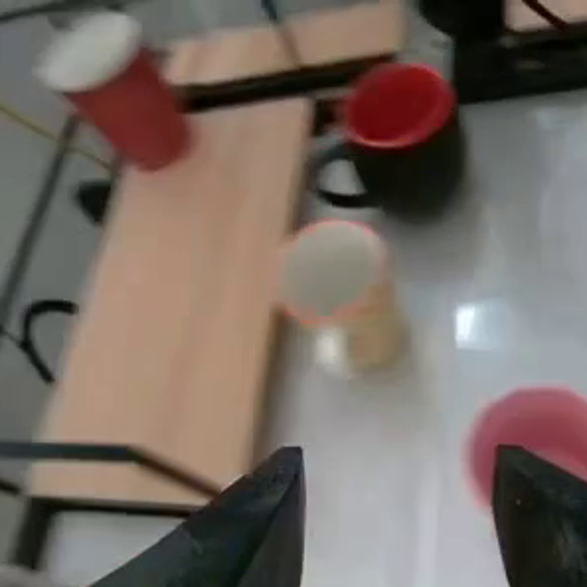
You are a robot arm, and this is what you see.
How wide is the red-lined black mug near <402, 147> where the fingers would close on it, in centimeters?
9.8
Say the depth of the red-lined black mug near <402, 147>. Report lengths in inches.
19.0
